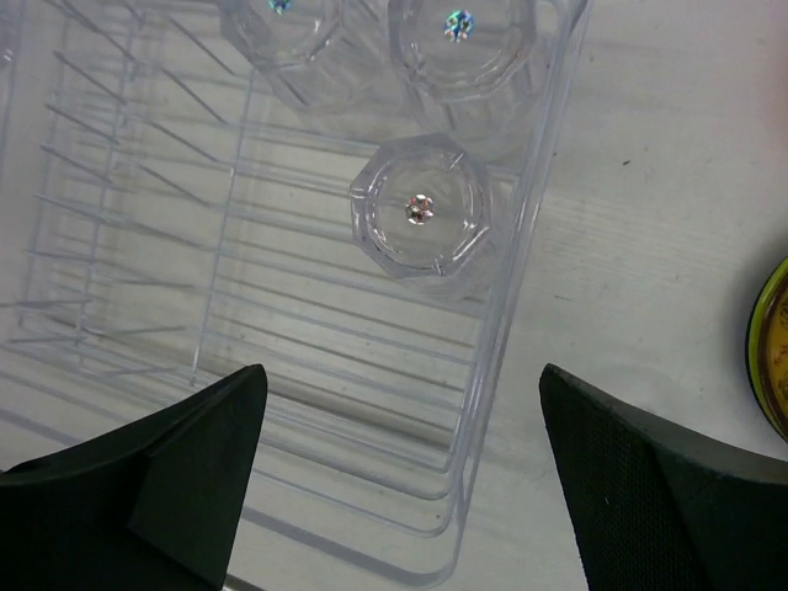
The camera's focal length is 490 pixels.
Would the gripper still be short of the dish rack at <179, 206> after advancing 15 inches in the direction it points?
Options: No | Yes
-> No
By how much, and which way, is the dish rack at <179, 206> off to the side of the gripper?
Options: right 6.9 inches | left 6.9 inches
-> left 6.9 inches
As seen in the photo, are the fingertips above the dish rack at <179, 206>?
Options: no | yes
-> no
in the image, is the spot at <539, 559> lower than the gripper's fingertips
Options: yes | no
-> yes
